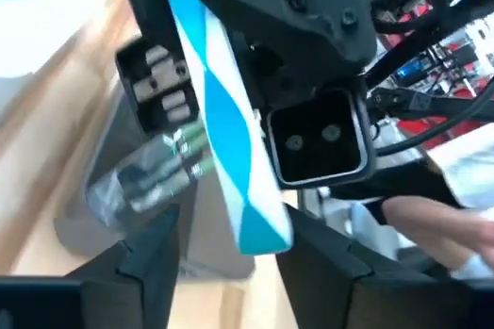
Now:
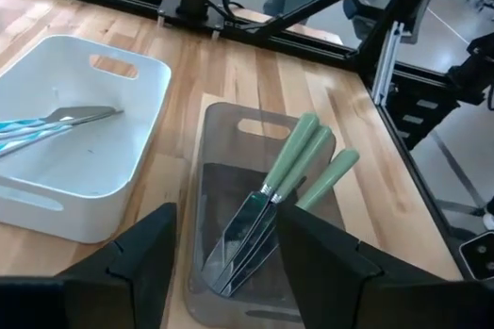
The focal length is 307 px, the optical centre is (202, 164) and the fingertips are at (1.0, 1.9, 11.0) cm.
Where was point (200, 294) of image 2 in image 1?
[76, 222]
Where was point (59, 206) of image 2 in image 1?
out of view
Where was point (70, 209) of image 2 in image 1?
out of view
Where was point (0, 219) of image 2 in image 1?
out of view
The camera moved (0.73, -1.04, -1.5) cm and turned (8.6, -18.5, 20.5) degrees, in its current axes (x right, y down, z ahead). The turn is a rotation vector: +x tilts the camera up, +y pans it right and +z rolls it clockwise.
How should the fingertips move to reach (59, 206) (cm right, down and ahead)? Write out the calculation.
In image 1: out of view, so can't triangulate
Depth ≈ 23.8 cm
Right of the camera = (x - centre x) · depth / focal length = (59 - 202) · 23.8 / 307 = -11.1 cm
Down from the camera = (y - centre y) · depth / focal length = (206 - 164) · 23.8 / 307 = 3.3 cm
Offset = (right, down, depth) - fingertips = (-11.1, 3.3, 23.8) - (1.0, 1.9, 11.0) = (-12.1, 1.4, 12.8) cm
Between the fingers? no
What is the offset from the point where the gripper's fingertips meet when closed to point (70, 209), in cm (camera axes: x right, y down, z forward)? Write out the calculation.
In image 1: out of view, so can't triangulate
Depth ≈ 21.7 cm
Right of the camera ≈ -9.5 cm
Down from the camera ≈ 3.2 cm
Offset = (right, down, depth) - fingertips = (-9.5, 3.2, 21.7) - (1.0, 1.9, 11.0) = (-10.5, 1.3, 10.7) cm
Between the fingers? no
